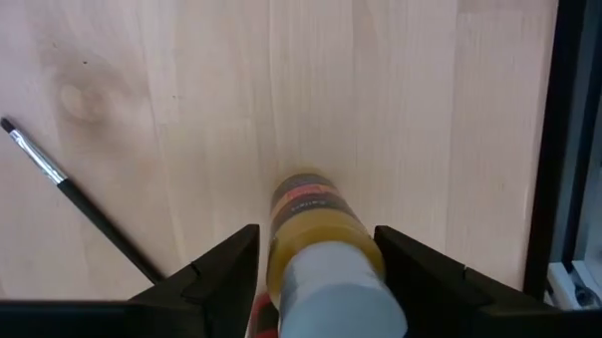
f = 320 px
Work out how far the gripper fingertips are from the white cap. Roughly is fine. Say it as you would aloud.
five centimetres
